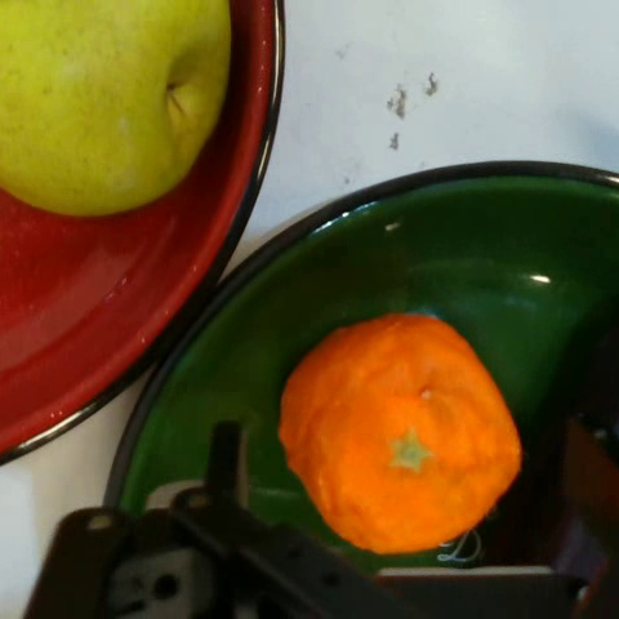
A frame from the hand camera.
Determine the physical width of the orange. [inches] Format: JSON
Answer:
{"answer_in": 2.2}
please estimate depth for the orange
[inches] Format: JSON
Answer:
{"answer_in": 7.6}
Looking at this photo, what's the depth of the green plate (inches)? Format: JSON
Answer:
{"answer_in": 9.0}
